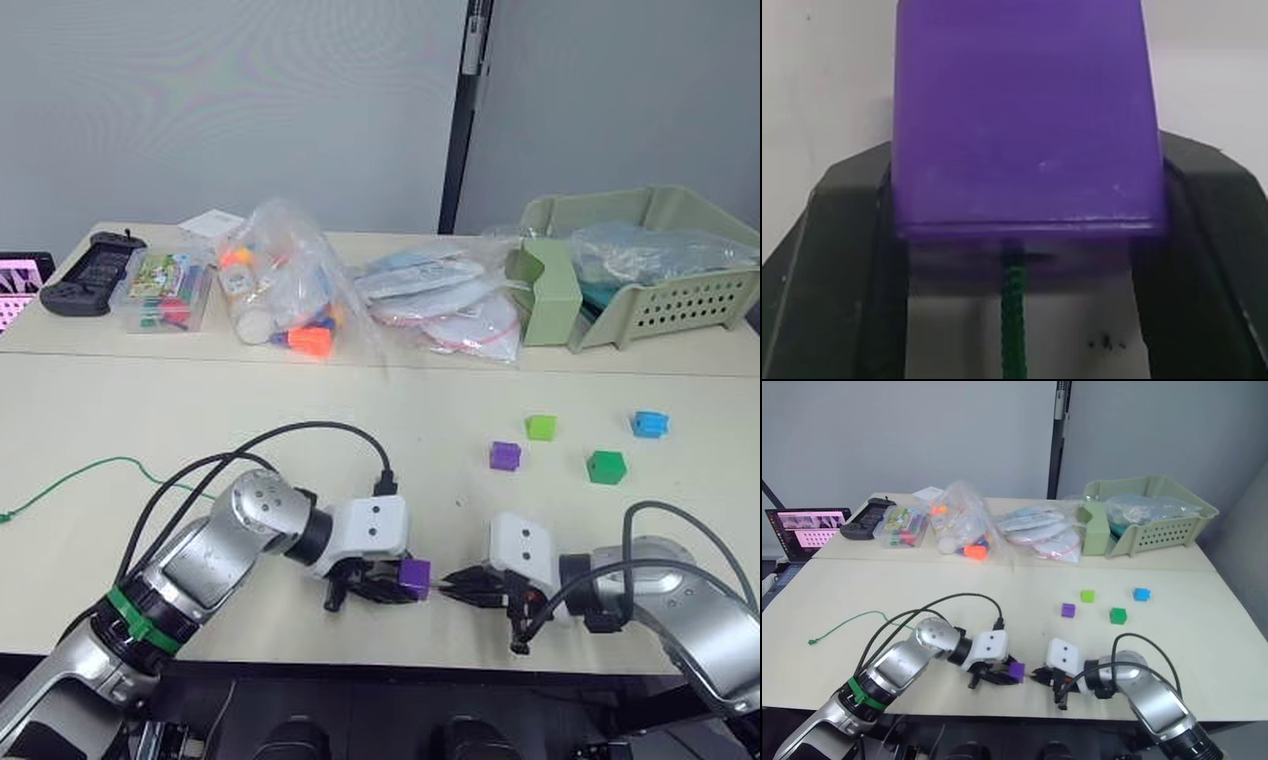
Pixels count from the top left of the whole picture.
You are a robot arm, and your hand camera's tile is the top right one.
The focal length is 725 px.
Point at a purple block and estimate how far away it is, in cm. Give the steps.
Pixel: (1027, 115)
Endpoints: (893, 139), (1160, 139)
Size in the image = 1160 - 893 = 267 px
Physical size ≈ 2.9 cm
Distance = focal length × physical size / size in the image = 725 × 2.9 / 267 = 7.9 cm
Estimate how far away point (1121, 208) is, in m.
0.073
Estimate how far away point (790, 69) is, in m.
0.114
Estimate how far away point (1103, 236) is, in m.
0.072
